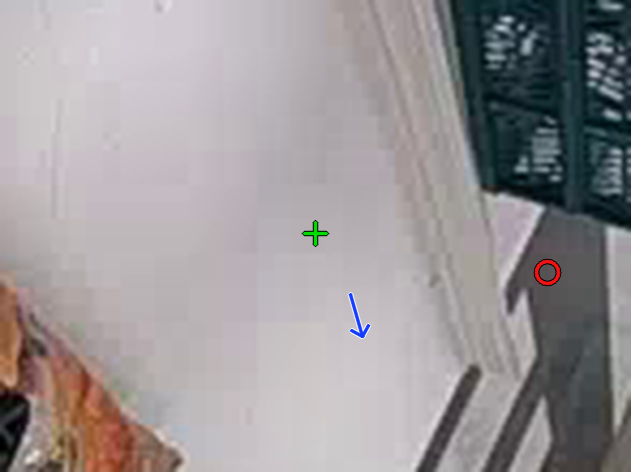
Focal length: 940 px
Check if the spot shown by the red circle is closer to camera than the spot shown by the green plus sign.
No.
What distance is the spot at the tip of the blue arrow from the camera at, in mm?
553
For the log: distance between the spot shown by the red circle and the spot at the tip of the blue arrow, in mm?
3349
